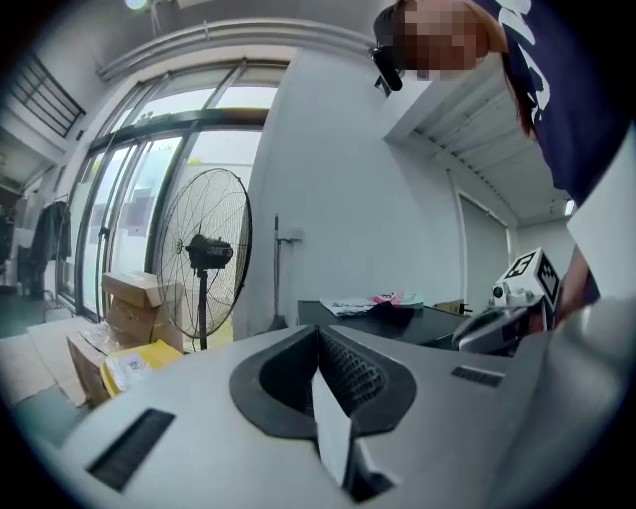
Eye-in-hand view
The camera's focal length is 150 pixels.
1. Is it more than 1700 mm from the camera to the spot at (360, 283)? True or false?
false
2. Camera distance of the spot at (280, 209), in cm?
101.2 cm
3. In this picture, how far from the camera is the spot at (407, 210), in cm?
130.4 cm
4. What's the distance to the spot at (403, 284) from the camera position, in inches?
48.1 in
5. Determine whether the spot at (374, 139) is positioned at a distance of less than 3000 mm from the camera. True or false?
true
